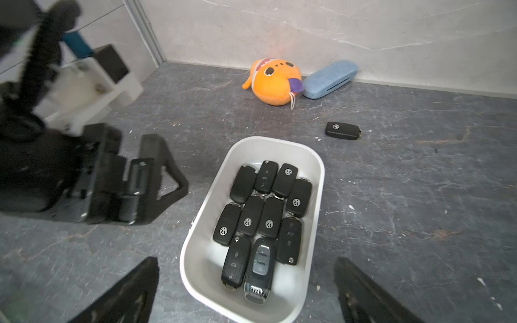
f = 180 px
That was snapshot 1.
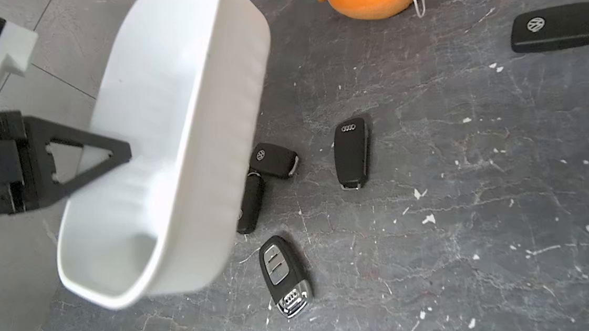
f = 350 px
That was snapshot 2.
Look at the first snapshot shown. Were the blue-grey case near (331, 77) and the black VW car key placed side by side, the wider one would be the blue-grey case.
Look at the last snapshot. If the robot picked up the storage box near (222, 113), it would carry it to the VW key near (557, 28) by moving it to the right in the frame.
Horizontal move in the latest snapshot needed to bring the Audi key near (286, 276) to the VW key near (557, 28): right.
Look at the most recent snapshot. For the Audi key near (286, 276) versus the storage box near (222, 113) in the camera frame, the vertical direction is down.
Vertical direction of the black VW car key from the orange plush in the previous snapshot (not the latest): down
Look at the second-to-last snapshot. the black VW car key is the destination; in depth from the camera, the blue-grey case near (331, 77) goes closer
